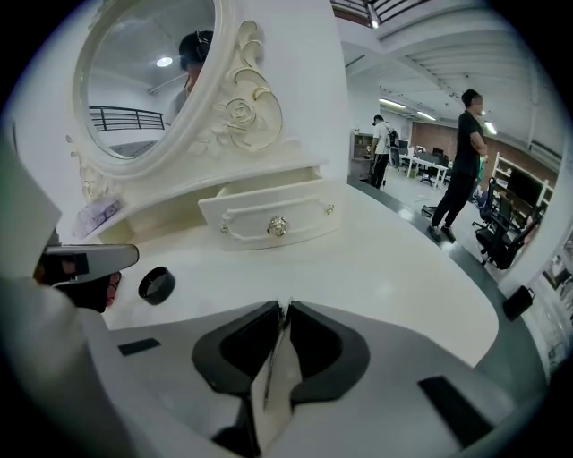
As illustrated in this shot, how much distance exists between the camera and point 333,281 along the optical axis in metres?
0.126

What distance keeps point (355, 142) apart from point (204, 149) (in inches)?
124.76

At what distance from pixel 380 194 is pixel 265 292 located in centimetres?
264.4

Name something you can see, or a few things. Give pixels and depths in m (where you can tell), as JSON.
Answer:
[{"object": "smooth white tabletop", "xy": [386, 269], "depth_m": 0.125}, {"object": "round black pot", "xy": [157, 285]}, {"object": "curvy drawer", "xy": [277, 219], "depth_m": 0.142}]

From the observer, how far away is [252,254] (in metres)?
0.166

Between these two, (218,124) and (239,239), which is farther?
(218,124)

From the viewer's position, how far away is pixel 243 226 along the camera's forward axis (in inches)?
5.77

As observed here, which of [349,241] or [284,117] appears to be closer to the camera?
[349,241]

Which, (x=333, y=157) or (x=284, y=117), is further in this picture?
(x=333, y=157)

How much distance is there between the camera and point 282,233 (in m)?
0.141

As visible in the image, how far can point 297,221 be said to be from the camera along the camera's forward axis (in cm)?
14.7

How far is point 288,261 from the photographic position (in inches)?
5.98

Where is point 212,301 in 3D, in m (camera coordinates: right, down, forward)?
(-0.076, 0.069, 0.122)

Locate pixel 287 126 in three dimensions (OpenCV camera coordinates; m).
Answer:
(0.003, -0.226, 0.239)

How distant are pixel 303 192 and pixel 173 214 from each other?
13.81 inches

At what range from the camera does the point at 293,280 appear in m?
0.133

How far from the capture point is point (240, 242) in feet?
0.527

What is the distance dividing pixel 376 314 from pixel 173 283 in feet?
0.729
